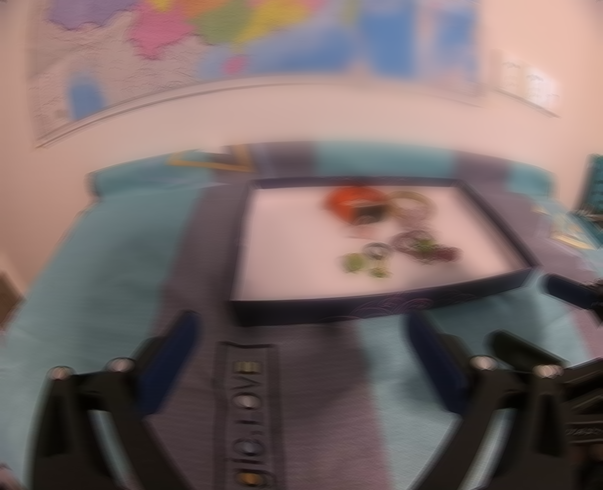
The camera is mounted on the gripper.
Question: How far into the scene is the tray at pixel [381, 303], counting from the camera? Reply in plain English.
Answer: Around 17.3 cm.

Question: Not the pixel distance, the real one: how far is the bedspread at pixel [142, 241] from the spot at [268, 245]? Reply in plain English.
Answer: I'd say 16.0 cm.

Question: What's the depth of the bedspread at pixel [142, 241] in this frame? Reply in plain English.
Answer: 26.4 cm.

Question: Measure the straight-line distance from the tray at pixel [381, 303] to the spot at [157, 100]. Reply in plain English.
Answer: Somewhere around 42.5 cm.

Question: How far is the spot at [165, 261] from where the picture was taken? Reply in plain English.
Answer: About 23.7 cm.

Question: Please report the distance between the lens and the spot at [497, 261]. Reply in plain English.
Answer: Its depth is about 22.7 cm.

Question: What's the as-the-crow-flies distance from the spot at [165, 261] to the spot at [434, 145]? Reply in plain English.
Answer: About 45.0 cm apart.

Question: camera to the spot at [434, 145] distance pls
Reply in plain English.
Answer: 38.3 cm, roughly.

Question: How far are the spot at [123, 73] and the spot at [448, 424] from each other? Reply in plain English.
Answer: About 58.5 cm apart.

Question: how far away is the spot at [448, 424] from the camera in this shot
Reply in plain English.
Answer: It's 11.5 cm away.

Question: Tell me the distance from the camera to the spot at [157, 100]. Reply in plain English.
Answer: Estimated at 31.3 cm.

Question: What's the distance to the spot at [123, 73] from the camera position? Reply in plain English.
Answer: It's roughly 26.8 cm from the lens.

